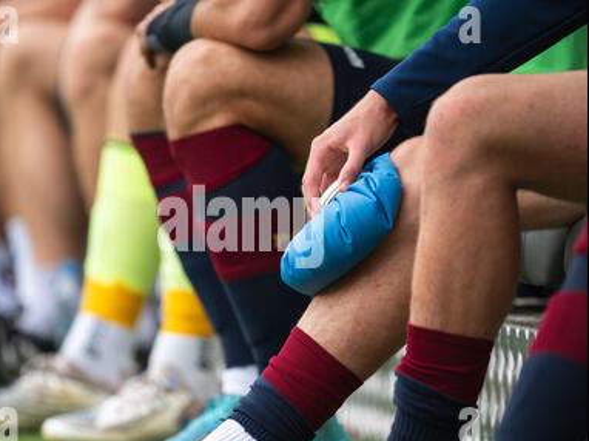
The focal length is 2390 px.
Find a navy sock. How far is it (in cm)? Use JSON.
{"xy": [261, 262], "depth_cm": 313.2}
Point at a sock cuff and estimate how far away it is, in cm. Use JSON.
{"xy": [310, 378], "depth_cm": 270.7}
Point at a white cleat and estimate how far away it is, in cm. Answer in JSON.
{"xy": [30, 398], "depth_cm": 427.9}
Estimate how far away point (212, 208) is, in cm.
316.3
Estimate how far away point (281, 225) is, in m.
3.127
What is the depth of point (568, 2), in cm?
259.5
